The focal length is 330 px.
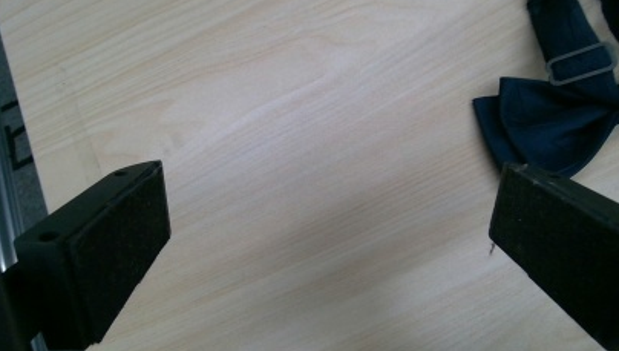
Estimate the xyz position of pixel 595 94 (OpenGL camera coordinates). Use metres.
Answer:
(0.121, 0.035, -0.141)

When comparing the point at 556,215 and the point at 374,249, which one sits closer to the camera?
the point at 556,215

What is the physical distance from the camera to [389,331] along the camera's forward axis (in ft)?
0.481

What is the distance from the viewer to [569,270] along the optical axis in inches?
2.80

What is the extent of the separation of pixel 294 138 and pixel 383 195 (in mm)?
53

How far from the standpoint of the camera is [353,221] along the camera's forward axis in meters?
0.158

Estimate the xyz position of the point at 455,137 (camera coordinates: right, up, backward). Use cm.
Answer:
(7.1, 1.9, -16.2)

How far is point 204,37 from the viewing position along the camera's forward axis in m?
0.188

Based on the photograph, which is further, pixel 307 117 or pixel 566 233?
pixel 307 117

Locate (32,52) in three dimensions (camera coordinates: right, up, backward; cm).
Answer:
(-16.9, 7.5, -19.8)

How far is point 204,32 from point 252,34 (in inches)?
1.12

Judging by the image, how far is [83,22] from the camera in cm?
19.9

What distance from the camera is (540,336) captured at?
14.1 centimetres

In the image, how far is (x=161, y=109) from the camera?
18.1 cm

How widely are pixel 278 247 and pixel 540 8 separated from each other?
0.582 ft

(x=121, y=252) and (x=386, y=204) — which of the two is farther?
(x=386, y=204)

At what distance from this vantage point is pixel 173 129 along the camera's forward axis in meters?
0.177

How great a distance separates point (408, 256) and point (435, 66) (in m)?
0.097

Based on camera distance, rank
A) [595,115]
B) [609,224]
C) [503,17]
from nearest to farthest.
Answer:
[609,224] < [595,115] < [503,17]

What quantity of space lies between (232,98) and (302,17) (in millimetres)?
61

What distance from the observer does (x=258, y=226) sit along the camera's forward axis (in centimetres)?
16.2

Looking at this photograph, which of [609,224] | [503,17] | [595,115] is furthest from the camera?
[503,17]

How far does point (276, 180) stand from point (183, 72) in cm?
8.3
